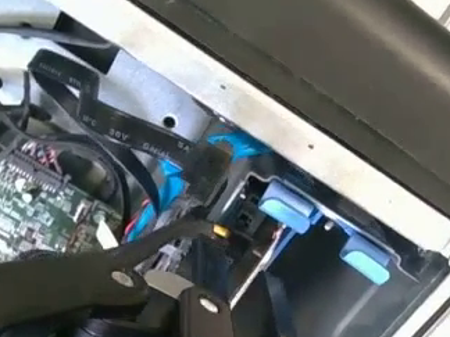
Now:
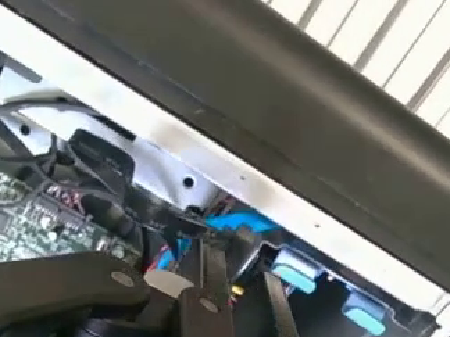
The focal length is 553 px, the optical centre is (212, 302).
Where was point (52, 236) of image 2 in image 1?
[27, 199]
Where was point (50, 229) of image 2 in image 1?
[26, 191]
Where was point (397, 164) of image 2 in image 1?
[406, 70]
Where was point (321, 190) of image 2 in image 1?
[316, 102]
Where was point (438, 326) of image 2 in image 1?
out of view
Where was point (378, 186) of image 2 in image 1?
[383, 97]
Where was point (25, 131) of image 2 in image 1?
out of view
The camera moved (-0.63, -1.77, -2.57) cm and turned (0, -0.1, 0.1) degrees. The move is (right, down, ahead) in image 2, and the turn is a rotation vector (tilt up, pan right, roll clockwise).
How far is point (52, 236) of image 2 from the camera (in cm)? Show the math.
Match in image 1: (27, 199)
Lens distortion: small
Corrected for the turn = (27, 199) rotated by (0, 0.1, -0.1) degrees = (28, 199)
Shift in y = 199 - 236 = -37 px
Pixels from centre = 199 - 302 = -103 px
Depth = (focal length * move down - pixels from centre * move ahead) / shift = (553 * (-1.77) - (-103) * (-2.57)) / (-37) = (-978.81 - 264.71) / (-37) = -1243.52 / (-37) = 33.6 cm
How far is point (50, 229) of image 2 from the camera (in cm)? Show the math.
Match in image 1: (26, 191)
Lens distortion: small
Corrected for the turn = (26, 191) rotated by (0, 0.1, -0.1) degrees = (27, 191)
Shift in y = 191 - 229 = -38 px
Pixels from centre = 191 - 302 = -111 px
Depth = (focal length * move down - pixels from centre * move ahead) / shift = (553 * (-1.77) - (-111) * (-2.57)) / (-38) = (-978.81 - 285.27) / (-38) = -1264.08 / (-38) = 33.3 cm
